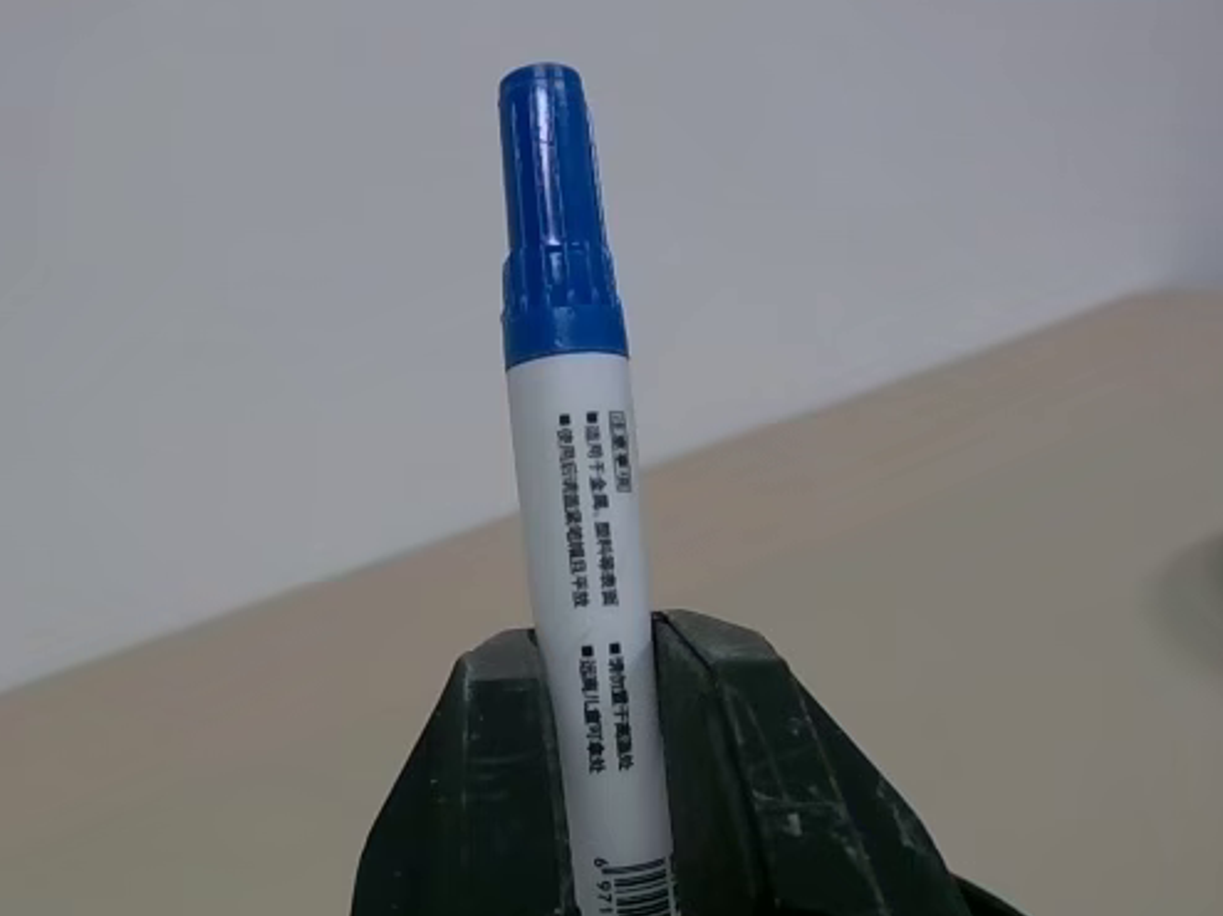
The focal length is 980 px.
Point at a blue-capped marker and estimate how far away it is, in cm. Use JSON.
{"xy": [568, 380], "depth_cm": 9.2}
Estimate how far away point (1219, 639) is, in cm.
32.4
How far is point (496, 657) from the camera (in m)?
0.087
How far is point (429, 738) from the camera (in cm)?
7.5
